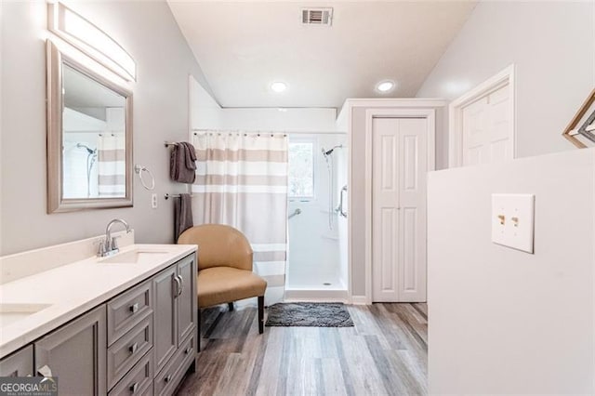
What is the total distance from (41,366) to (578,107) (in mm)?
2432

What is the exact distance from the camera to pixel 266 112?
381 centimetres

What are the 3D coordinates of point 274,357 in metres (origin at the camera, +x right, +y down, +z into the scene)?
(-0.16, 1.12, 2.00)

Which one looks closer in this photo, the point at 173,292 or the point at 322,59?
the point at 173,292

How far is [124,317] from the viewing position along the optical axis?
110cm

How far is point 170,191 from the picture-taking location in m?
2.43

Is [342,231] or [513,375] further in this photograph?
[342,231]

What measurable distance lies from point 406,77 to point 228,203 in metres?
2.44

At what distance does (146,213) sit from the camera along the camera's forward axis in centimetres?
204

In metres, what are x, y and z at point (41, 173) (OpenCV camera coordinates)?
(-1.09, -0.10, 1.21)

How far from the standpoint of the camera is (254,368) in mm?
1882

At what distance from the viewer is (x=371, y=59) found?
9.70ft

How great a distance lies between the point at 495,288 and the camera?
27.2 inches

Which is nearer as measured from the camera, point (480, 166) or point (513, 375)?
point (513, 375)

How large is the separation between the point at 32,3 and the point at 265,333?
7.81 ft

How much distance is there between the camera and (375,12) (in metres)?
2.40

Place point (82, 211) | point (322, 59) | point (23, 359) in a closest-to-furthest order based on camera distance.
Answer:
1. point (23, 359)
2. point (82, 211)
3. point (322, 59)

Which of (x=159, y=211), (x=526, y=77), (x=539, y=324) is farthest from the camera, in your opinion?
(x=159, y=211)

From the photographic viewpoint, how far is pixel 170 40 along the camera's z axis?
2.38 metres

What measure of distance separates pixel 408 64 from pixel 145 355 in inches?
131

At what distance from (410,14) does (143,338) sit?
9.75 ft

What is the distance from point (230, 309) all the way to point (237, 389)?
3.76 feet

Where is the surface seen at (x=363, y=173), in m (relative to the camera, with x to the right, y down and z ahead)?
(0.68, -0.25, 2.94)
